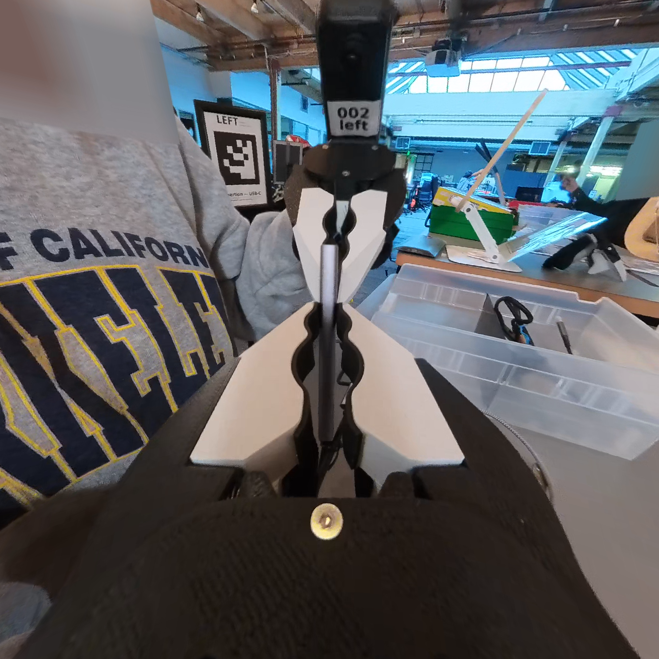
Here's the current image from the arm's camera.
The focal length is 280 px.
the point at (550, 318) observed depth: 41.3 cm
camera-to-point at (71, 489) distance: 19.8 cm
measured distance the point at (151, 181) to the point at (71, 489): 26.0 cm
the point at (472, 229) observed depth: 102.0 cm
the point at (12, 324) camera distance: 17.0 cm
